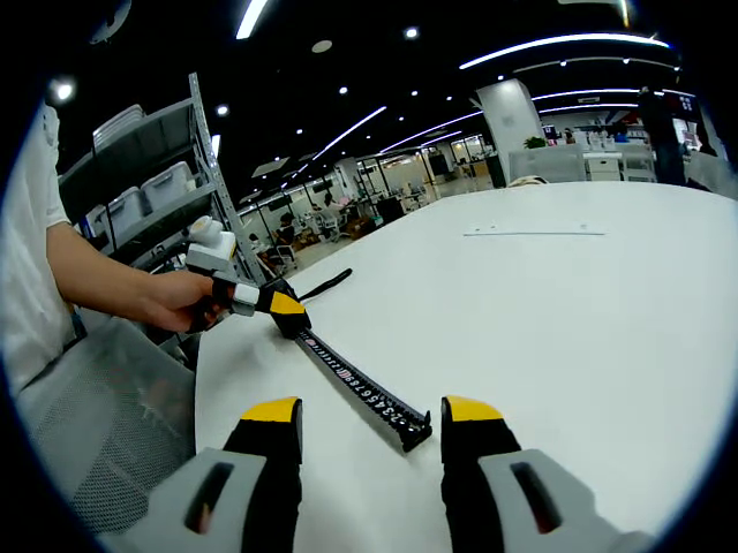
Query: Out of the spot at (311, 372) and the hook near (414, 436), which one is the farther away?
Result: the spot at (311, 372)
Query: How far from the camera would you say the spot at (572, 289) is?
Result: 19.7 cm
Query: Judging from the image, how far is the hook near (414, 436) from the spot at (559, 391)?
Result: 10.4 cm
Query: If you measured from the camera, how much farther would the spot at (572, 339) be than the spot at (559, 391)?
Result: 3.0 cm
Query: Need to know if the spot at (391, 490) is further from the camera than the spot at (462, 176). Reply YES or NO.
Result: NO
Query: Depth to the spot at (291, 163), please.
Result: 518.8 cm
